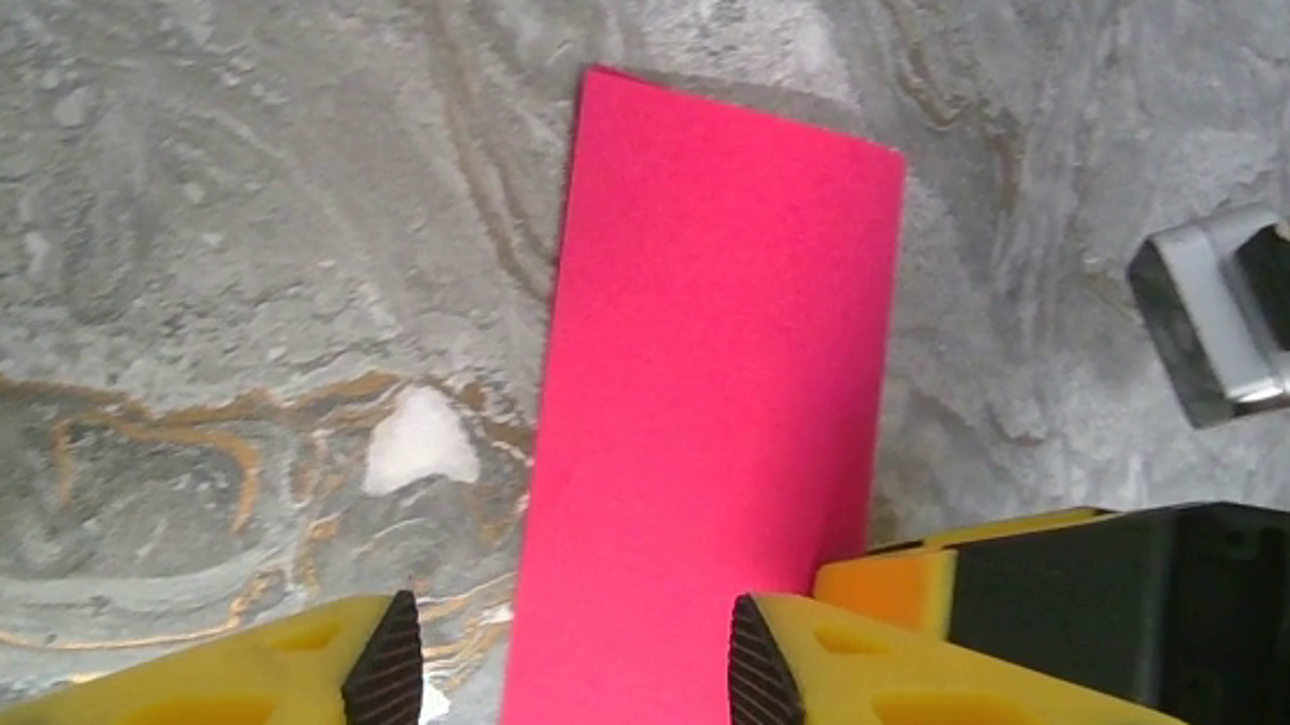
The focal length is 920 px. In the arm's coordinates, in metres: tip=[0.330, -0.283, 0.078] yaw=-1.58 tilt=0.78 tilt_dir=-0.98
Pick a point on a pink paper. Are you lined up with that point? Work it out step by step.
Pink paper: pixel (728, 242)
Spot straight below the gripper: (322, 515)
Error right in the picture ≈ 0.089 m
Error up in the picture ≈ 0.043 m
Picture right, in the arm's axes = (cos(yaw), sin(yaw)) = (cos(-1.58), sin(-1.58)) = (-0.009, -1.000)
Picture up, in the arm's axes = (-sin(yaw), cos(yaw)) = (1.000, -0.009)
Move = error right × picture right + error up × picture up = 0.089 × (-0.009, -1.000) + 0.043 × (1.000, -0.009) = (0.042, -0.089) m
Target = tip + move = (0.330, -0.283) + (0.042, -0.089) = (0.372, -0.372) m
Length of the move = √(0.042² + (-0.089)²) = 0.098 m
Lined up (within 0.02 m)? 0.098 ≥ 0.02, so no
